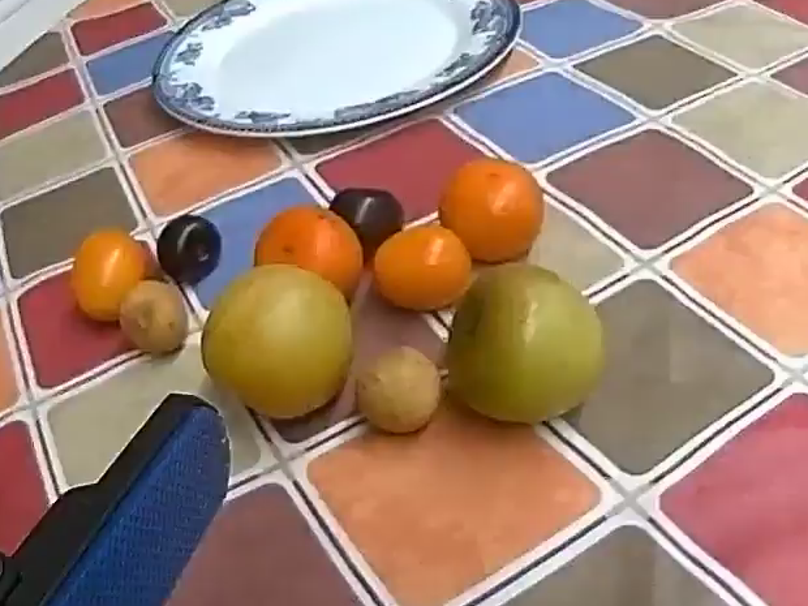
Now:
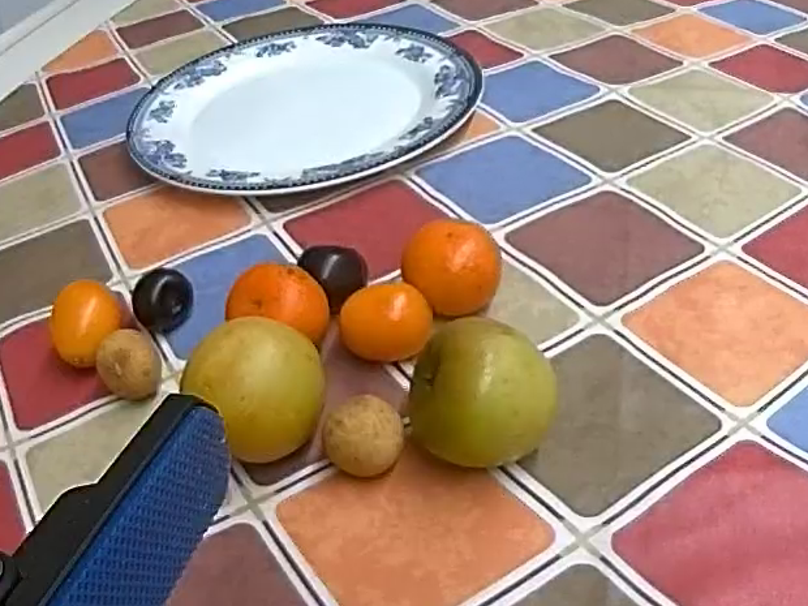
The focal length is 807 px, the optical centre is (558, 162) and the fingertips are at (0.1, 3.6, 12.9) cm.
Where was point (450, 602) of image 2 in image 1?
[490, 567]
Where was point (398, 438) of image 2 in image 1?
[435, 392]
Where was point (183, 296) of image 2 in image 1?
[210, 243]
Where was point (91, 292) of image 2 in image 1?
[115, 243]
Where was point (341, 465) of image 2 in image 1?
[375, 421]
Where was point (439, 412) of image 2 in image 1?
[479, 365]
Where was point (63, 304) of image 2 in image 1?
[85, 256]
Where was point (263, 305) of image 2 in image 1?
[293, 252]
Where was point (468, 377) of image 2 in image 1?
[510, 327]
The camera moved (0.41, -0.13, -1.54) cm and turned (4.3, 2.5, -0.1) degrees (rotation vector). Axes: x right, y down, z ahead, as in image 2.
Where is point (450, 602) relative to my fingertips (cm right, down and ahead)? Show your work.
Same point in image 1: (490, 567)
Lens distortion: too large to triangulate
Depth ~ 21.1 cm
Right of the camera ~ -3.2 cm
Down from the camera ~ 13.0 cm
From the fingertips = (right, down, depth) - fingertips = (-3.2, 13.0, 21.1) - (0.1, 3.6, 12.9) = (-3.3, 9.4, 8.2) cm
Is that point where the fingertips would close? no
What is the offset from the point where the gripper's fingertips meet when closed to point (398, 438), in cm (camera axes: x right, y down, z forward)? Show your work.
Same point in image 1: (435, 392)
Lens distortion: too large to triangulate
Depth ~ 24.8 cm
Right of the camera ~ -5.2 cm
Down from the camera ~ 9.0 cm
From the fingertips = (right, down, depth) - fingertips = (-5.2, 9.0, 24.8) - (0.1, 3.6, 12.9) = (-5.3, 5.4, 11.9) cm
Is that point where the fingertips would close? no
